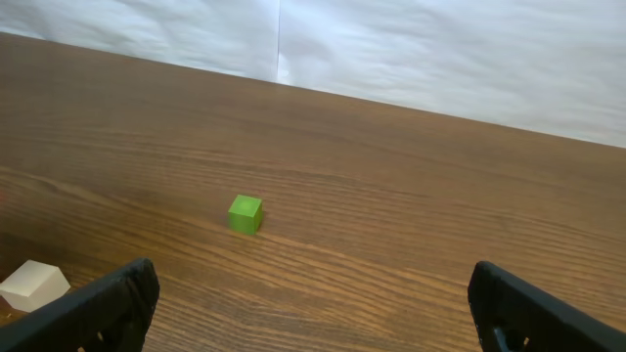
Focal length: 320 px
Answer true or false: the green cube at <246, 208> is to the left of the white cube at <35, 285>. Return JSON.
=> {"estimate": "false"}
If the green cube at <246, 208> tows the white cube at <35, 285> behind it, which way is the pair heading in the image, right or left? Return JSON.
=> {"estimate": "right"}
